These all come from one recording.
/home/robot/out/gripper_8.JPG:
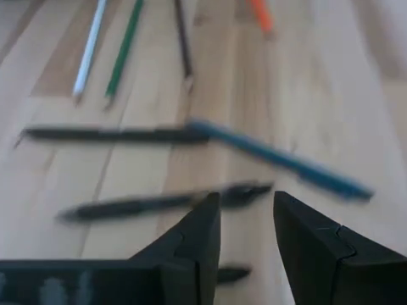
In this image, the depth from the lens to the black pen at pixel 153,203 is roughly 0.185m.
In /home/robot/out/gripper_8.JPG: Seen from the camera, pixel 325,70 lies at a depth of 0.246m.
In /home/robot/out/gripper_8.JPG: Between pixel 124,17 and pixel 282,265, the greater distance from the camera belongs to pixel 124,17.
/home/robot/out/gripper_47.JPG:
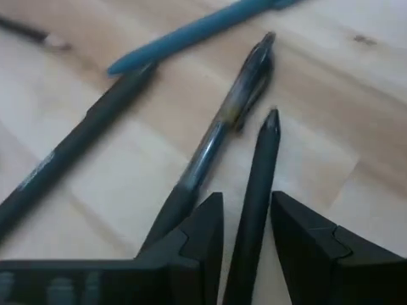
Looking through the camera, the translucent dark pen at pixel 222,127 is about 0.121m away.
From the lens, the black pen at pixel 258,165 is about 0.113m away.
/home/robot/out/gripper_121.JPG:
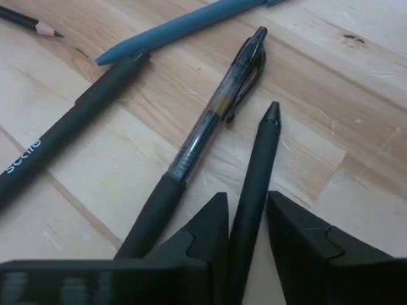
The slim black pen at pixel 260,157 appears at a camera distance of 0.112m.
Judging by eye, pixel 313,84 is 0.128m from the camera.
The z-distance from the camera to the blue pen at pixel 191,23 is 0.144m.
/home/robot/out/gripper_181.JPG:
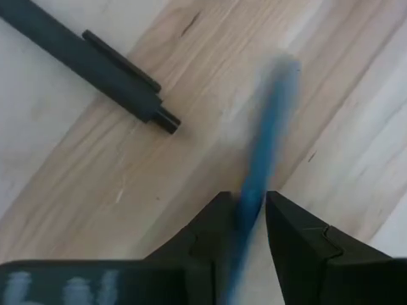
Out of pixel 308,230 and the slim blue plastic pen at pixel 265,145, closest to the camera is pixel 308,230.
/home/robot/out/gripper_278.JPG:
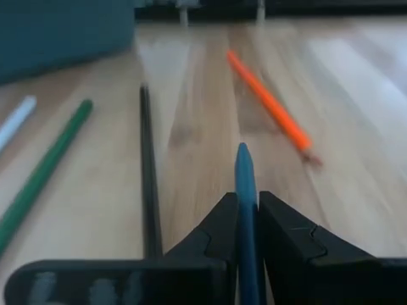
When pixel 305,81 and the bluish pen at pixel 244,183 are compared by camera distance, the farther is pixel 305,81.
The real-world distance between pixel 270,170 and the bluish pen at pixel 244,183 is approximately 0.017m.
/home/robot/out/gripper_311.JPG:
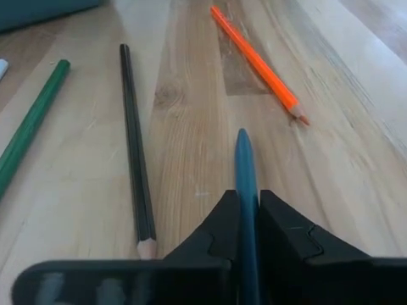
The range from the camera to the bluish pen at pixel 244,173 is 0.112m.
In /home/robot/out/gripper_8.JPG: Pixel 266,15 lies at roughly 0.289m from the camera.
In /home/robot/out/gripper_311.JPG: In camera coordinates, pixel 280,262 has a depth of 0.075m.
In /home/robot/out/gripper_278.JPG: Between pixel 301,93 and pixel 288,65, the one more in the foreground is pixel 301,93.
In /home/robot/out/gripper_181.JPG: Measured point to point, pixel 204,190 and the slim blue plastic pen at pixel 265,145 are 0.030m apart.
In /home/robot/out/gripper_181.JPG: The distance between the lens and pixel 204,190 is 0.108m.
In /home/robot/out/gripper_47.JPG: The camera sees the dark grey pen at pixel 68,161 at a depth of 0.127m.
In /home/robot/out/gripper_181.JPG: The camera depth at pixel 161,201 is 0.106m.
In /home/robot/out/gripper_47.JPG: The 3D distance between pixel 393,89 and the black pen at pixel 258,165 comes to 0.075m.
